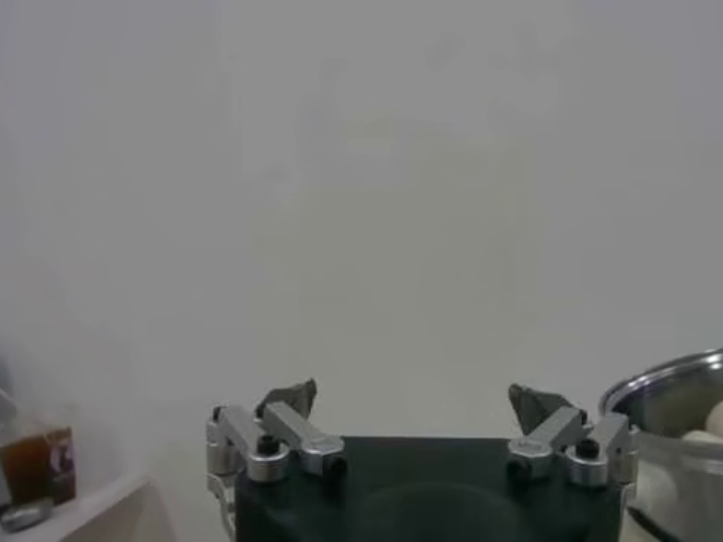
Depth of the point at 710,258 from the viewer? Answer: 63.2 centimeters
What's the 3D distance the point at 602,270 to the point at 177,314? Answer: 59.7 centimeters
Estimate depth: the point at 682,165. Answer: 64.0 centimeters
depth of the point at 177,314 Answer: 70.1 centimeters
The point at 47,416 — depth? Answer: 65.0 centimeters
Range to the point at 414,383? Answer: 66.6 centimeters
